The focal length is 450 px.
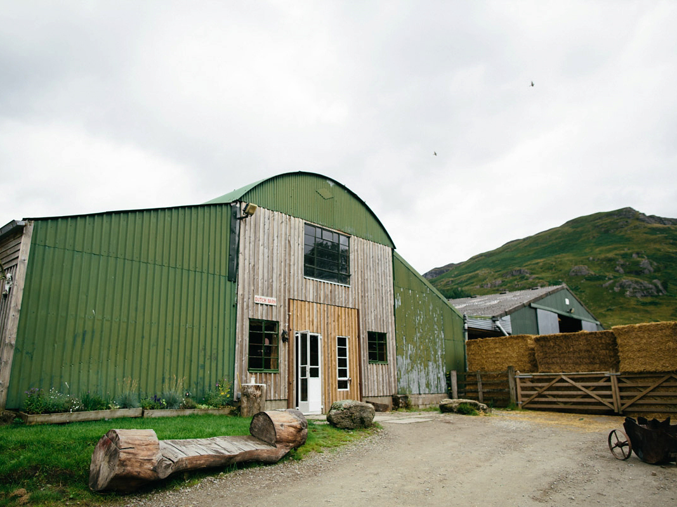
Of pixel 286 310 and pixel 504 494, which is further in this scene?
pixel 286 310

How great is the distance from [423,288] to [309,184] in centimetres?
651

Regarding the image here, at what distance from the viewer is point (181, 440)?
6.06 metres

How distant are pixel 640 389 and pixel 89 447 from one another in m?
14.1

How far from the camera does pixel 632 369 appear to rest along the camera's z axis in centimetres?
1332

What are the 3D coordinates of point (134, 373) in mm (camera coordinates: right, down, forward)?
(-4165, 2448, 9028)

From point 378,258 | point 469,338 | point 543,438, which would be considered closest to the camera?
point 543,438

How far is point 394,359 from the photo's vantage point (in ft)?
50.3

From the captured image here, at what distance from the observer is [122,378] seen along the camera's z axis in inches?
348

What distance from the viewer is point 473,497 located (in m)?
5.15

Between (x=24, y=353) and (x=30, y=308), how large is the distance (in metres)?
0.77

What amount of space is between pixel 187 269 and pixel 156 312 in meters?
1.26

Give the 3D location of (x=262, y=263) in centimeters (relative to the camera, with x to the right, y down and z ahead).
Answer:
(-203, 26, 1198)

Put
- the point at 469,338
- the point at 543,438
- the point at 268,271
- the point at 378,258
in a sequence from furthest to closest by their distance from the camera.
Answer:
the point at 469,338, the point at 378,258, the point at 268,271, the point at 543,438

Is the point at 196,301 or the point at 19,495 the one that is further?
the point at 196,301

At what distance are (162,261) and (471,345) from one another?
509 inches

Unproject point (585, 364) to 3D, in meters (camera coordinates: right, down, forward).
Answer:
(7.85, 3.55, 14.62)

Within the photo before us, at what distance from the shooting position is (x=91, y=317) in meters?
8.62

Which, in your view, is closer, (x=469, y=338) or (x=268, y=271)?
(x=268, y=271)

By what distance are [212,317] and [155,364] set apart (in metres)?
1.70

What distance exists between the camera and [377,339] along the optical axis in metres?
15.0

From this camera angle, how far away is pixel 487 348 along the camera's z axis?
57.7 feet

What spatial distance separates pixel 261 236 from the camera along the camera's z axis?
1205cm
